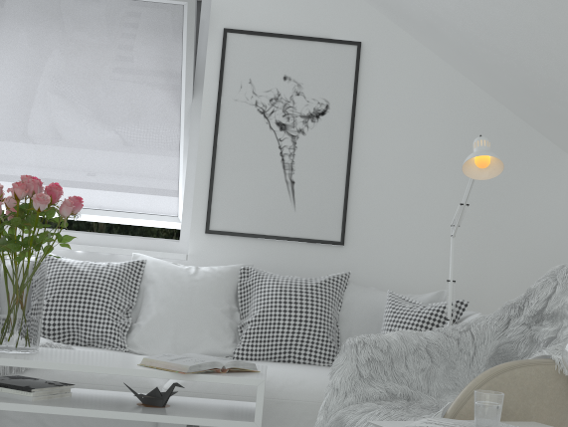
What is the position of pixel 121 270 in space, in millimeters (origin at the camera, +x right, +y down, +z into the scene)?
(-755, 266, 4146)

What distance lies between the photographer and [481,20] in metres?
3.88

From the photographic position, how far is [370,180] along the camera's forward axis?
4608 mm

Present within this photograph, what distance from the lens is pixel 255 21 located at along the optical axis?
466 centimetres

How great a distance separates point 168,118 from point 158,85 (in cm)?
19

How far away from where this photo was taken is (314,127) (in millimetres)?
4617

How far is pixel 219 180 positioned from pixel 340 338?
1.10m

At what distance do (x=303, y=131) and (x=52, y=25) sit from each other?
1.41 m

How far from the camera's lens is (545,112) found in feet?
14.2

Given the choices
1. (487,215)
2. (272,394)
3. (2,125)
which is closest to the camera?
(272,394)

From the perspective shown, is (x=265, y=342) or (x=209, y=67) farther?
(x=209, y=67)

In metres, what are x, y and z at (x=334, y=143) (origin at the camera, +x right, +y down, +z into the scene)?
(0.27, -0.36, 4.61)

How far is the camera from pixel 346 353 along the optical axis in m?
2.81

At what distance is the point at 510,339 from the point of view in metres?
2.86

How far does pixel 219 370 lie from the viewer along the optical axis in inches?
112

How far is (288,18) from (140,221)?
4.68 feet

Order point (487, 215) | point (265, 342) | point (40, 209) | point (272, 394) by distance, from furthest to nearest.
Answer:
point (487, 215) > point (265, 342) > point (272, 394) > point (40, 209)

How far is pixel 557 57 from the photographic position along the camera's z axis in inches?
145

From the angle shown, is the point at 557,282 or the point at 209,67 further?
the point at 209,67

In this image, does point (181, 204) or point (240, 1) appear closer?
point (240, 1)

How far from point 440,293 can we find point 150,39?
2.01m

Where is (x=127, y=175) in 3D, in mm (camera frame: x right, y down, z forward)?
(-874, -210, 5010)

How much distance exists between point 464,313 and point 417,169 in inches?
40.3
